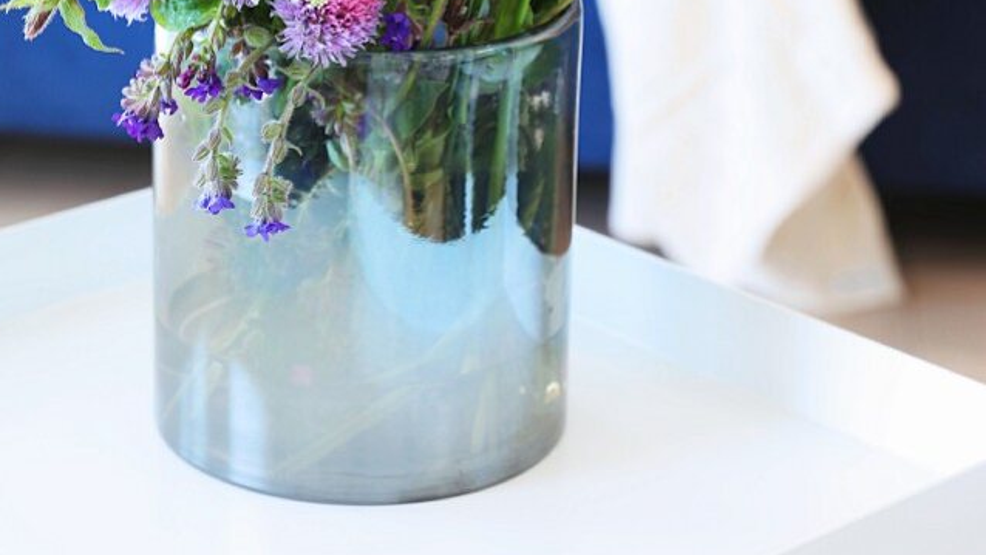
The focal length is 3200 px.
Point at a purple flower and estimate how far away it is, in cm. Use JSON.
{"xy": [329, 16], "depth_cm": 133.5}
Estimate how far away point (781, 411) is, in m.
1.574
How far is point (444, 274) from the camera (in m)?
1.417
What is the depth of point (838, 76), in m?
2.346
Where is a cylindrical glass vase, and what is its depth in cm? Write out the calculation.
Pixel: (379, 282)
Endpoints: (226, 476), (580, 20)
Span in pixels = √((580 - 226)² + (476 - 20)²) = 577 px
True span ≈ 25.7 cm
Distance from the camera = focal length · true span / span in pixels = 3200 · 25.7 / 577 = 142.5 cm
